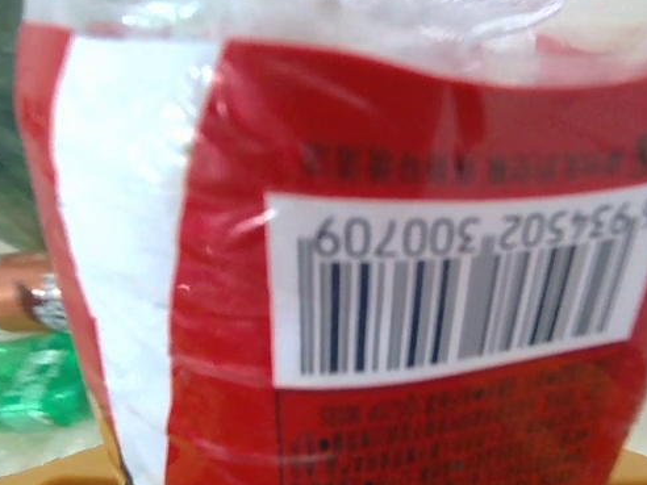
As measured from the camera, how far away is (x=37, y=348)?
1.128 feet

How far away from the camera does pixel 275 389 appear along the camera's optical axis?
50 millimetres

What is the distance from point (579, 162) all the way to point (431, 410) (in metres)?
0.03

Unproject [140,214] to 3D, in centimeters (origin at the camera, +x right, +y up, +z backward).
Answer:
(-1.7, 0.3, -5.0)

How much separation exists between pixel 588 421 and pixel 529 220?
25 millimetres

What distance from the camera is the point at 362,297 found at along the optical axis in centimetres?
4.9

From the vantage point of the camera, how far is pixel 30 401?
12.29 inches

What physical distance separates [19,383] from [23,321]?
0.05m

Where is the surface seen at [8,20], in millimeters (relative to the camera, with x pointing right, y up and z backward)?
(-160, 113, -277)

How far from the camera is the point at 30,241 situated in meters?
0.38

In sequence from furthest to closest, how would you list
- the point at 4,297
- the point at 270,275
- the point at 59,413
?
the point at 4,297 > the point at 59,413 > the point at 270,275

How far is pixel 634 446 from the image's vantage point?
0.23m

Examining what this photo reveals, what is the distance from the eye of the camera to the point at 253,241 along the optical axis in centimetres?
4.7

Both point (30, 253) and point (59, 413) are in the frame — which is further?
point (30, 253)

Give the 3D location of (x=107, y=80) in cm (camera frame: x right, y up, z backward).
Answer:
(-2.0, 1.5, -5.0)

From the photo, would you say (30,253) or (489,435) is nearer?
(489,435)

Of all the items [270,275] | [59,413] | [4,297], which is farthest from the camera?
[4,297]

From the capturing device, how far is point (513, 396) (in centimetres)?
5.3

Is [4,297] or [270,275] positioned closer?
[270,275]

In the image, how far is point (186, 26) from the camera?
0.163 ft

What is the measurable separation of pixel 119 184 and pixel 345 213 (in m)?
0.02

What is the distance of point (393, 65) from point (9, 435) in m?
0.41

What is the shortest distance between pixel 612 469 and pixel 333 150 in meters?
0.05
